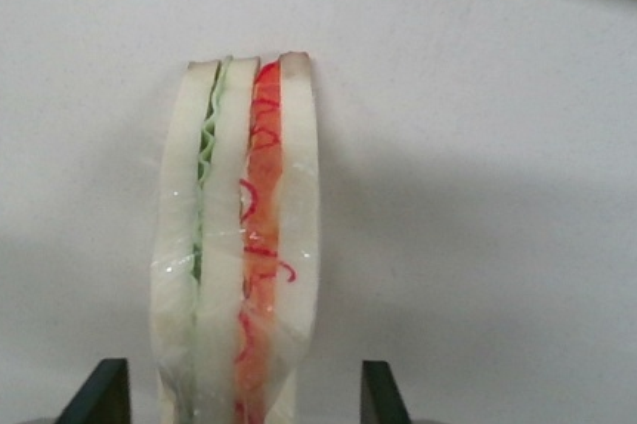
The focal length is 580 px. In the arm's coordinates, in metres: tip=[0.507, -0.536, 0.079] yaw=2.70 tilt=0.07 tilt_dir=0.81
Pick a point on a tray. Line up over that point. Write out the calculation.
Tray: at (523, 132)
Spot straight below the gripper: (248, 381)
Gap right in the image ≈ 0.102 m
Gap up in the image ≈ 0.061 m
Image right, in the arm's axes = (cos(yaw), sin(yaw)) = (cos(2.70), sin(2.70)) = (-0.904, 0.427)
Image up, in the arm's axes = (-sin(yaw), cos(yaw)) = (-0.427, -0.904)
Move = gap right × image right + gap up × image up = 0.102 × (-0.904, 0.427) + 0.061 × (-0.427, -0.904) = (-0.118, -0.012) m
New position = tip + move = (0.507, -0.536) + (-0.118, -0.012) = (0.389, -0.548) m
Length of the move = √((-0.118)² + (-0.012)²) = 0.119 m
Lined up before moving (within 0.02 m)? 0.119 ≥ 0.02, so no
